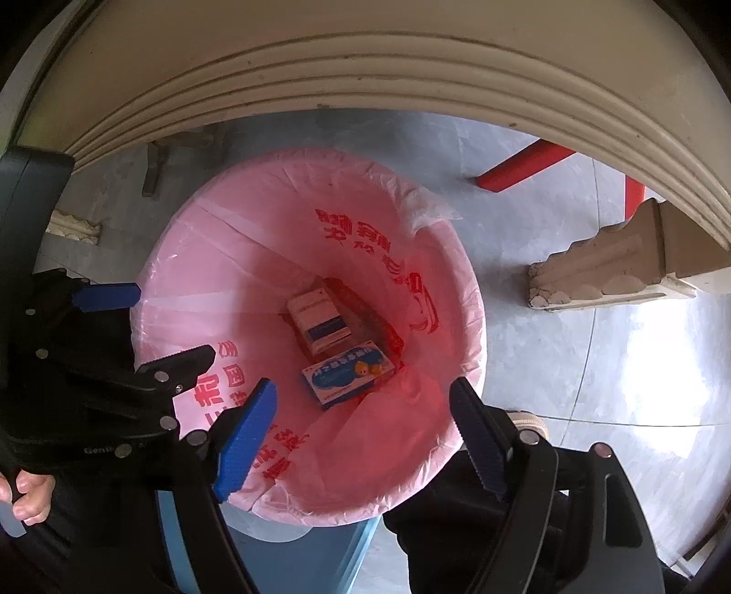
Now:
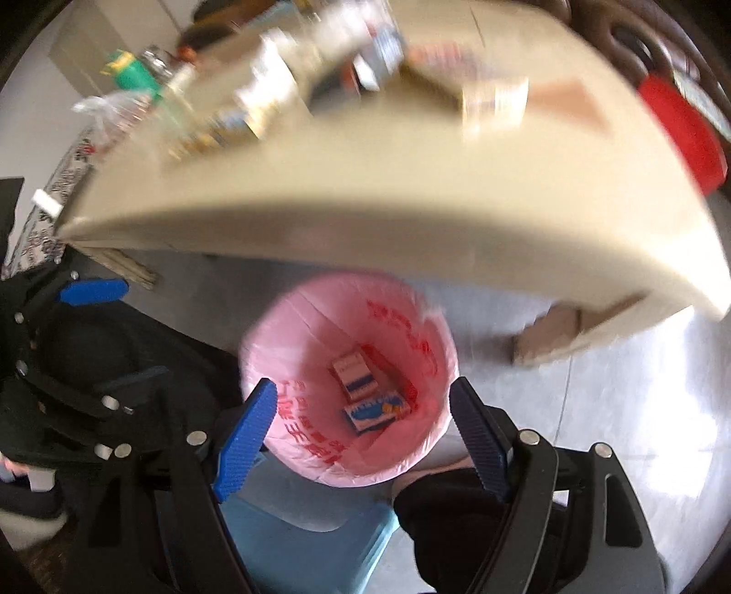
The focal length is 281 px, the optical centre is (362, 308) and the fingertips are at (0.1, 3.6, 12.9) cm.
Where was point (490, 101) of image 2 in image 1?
out of view
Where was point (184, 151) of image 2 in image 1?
out of view
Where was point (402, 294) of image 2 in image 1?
[372, 188]
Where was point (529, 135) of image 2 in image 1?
out of view
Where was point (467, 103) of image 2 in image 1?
out of view
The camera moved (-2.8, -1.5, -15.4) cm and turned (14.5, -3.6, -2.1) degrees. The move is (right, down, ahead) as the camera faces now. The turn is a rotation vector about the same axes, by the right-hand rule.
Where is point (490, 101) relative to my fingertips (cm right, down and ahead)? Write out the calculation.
In image 1: out of view, so can't triangulate
Estimated depth ≈ 13.0 cm
Right of the camera ≈ 8.2 cm
Down from the camera ≈ -13.3 cm
Offset = (right, down, depth) - fingertips = (8.2, -13.3, 13.0) - (0.1, 3.6, 12.9) = (8.1, -16.9, 0.1) cm
If I closed now, would that point be between the fingertips? no
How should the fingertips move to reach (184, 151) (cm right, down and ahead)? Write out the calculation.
In image 1: out of view, so can't triangulate
Estimated depth ≈ 18.1 cm
Right of the camera ≈ -15.7 cm
Down from the camera ≈ -13.9 cm
Offset = (right, down, depth) - fingertips = (-15.7, -13.9, 18.1) - (0.1, 3.6, 12.9) = (-15.8, -17.5, 5.2) cm
If I closed now, would that point be between the fingertips? no
